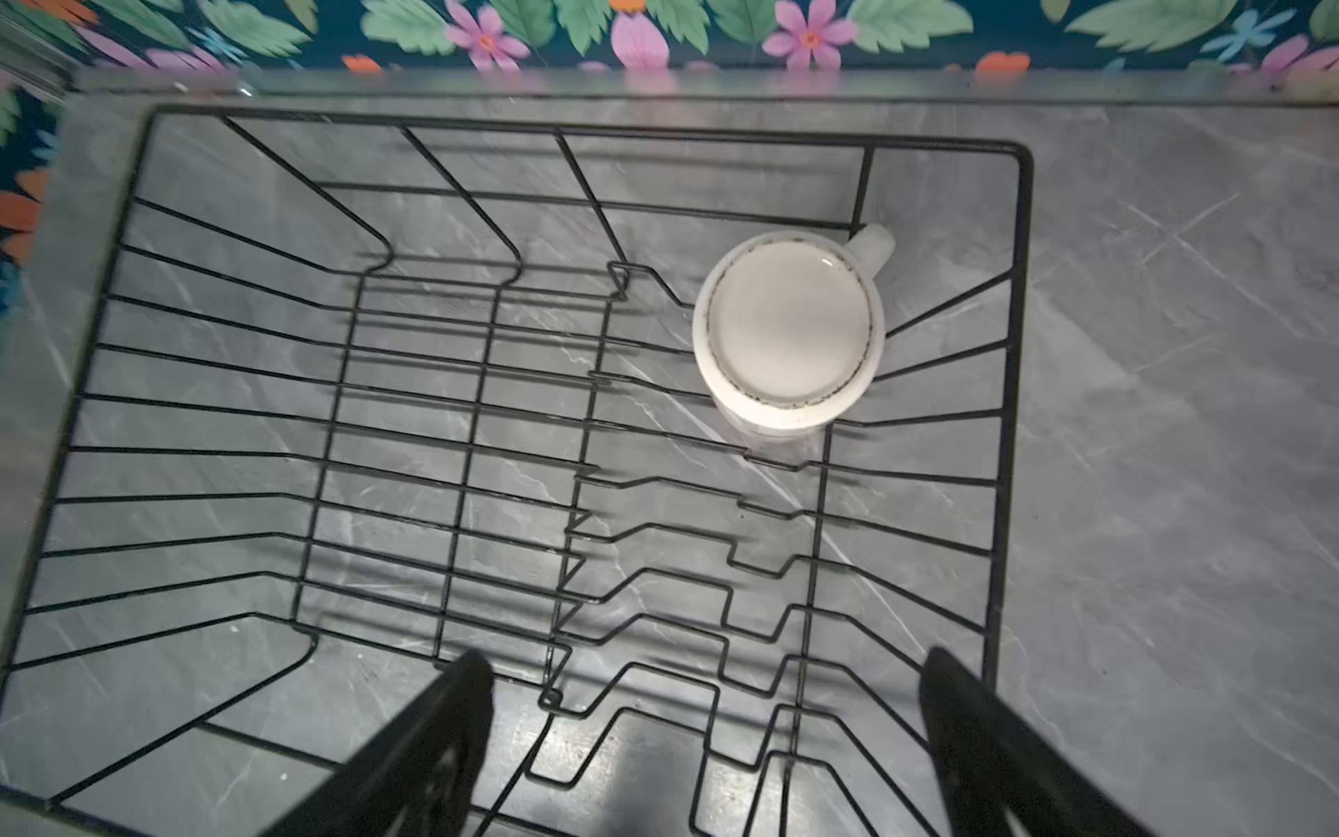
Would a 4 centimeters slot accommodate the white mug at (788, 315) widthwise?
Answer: no
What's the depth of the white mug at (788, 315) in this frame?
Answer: 19.6 centimeters
